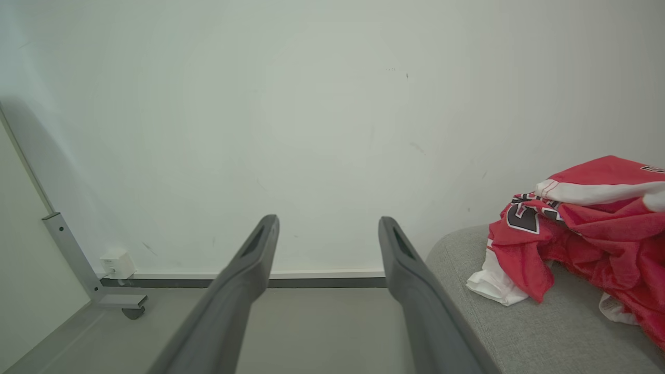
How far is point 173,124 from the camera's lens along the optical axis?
0.68m

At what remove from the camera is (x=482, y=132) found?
1.887 feet

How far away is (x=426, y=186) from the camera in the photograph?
65.0 centimetres

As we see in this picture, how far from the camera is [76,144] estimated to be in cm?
75.0

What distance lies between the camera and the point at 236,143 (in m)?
0.68

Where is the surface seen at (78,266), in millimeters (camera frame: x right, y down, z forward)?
(-778, 185, 754)

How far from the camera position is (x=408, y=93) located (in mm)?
566

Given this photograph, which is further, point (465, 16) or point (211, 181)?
point (211, 181)

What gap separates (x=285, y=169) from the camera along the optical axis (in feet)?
2.25

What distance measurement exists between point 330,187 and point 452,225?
0.35 meters

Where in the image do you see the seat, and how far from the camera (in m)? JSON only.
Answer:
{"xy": [519, 332], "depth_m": 0.249}

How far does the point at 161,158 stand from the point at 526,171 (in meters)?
0.97

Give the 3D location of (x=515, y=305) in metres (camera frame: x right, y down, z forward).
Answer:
(0.208, 0.111, 0.275)

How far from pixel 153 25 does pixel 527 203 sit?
2.711ft

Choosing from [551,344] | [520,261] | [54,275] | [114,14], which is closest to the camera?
[551,344]

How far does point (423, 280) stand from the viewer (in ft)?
0.25

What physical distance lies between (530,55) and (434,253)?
45.9 cm

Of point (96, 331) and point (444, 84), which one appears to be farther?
point (96, 331)
